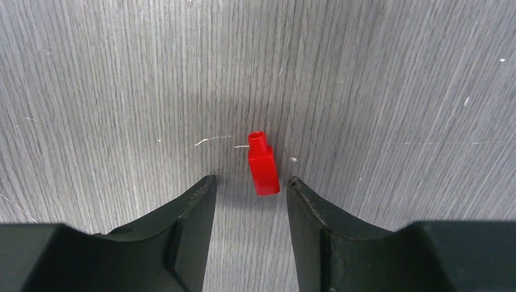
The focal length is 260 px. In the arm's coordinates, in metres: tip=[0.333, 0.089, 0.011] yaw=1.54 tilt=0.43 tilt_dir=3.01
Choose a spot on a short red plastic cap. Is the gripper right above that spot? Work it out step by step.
Short red plastic cap: at (262, 163)
Spot straight below the gripper: (249, 179)
Gap right in the picture ≈ 0.007 m
Gap up in the picture ≈ 0.016 m
Picture right, in the arm's axes = (cos(yaw), sin(yaw)) = (cos(1.54), sin(1.54)) = (0.031, 1.000)
Picture up, in the arm's axes = (-sin(yaw), cos(yaw)) = (-1.000, 0.031)
Move = gap right × picture right + gap up × picture up = 0.007 × (0.031, 1.000) + 0.016 × (-1.000, 0.031) = (-0.016, 0.007) m
Target = tip + move = (0.333, 0.089) + (-0.016, 0.007) = (0.317, 0.096) m
Length of the move = √((-0.016)² + 0.007²) = 0.017 m
Lined up (within 0.02 m)? 0.017 < 0.02, so yes
